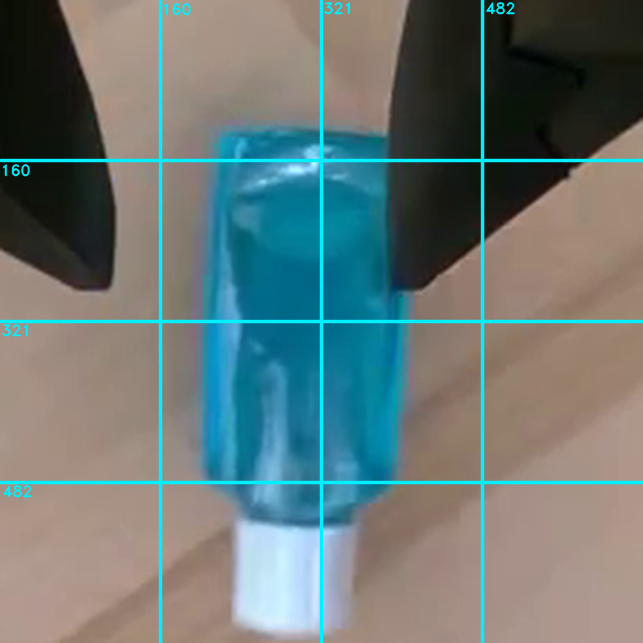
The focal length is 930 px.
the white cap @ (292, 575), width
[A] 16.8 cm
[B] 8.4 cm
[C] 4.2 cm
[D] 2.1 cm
[D] 2.1 cm
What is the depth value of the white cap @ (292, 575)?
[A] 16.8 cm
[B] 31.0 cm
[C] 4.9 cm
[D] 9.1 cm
[A] 16.8 cm
